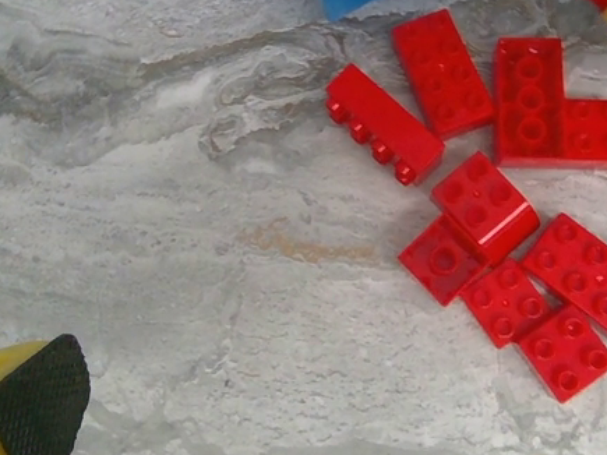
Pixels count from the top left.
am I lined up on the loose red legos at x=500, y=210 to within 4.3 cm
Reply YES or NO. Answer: NO
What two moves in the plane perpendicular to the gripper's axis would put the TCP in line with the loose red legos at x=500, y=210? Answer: 7.4 cm right and 5.9 cm down
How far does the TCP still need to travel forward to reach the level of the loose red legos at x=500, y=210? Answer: about 15.9 cm
